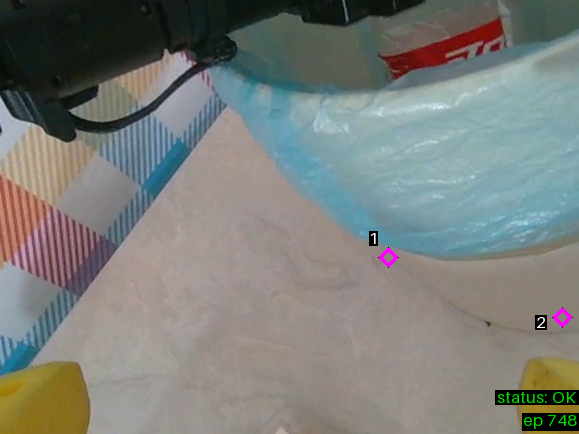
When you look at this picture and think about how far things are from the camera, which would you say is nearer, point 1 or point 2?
point 2
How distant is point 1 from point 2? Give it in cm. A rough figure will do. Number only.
17
